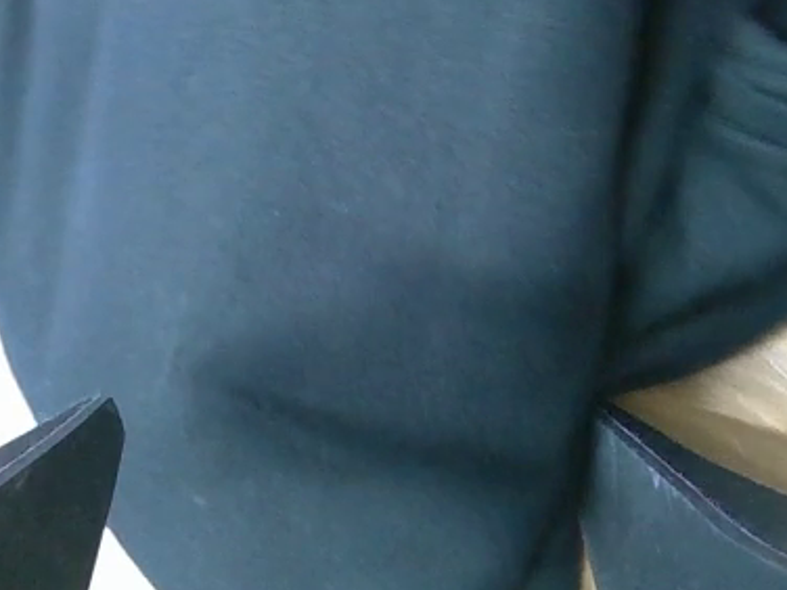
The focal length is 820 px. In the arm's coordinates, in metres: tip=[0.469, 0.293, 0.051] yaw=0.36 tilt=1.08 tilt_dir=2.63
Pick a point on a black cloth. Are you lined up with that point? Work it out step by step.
Black cloth: pixel (329, 114)
Where the gripper would land if lowered vertically: (349, 412)
Error right in the image ≈ 0.002 m
Error up in the image ≈ 0.053 m
Image right, in the arm's axes = (cos(yaw), sin(yaw)) = (cos(0.36), sin(0.36)) = (0.936, 0.352)
Image up, in the arm's axes = (-sin(yaw), cos(yaw)) = (-0.352, 0.936)
Move = error right × image right + error up × image up = 0.002 × (0.936, 0.352) + 0.053 × (-0.352, 0.936) = (-0.017, 0.050) m
Target = tip + move = (0.469, 0.293) + (-0.017, 0.050) = (0.452, 0.343) m
Distance to move = √((-0.017)² + 0.050²) = 0.053 m
Lined up (within 0.02 m)? 0.053 ≥ 0.02, so no
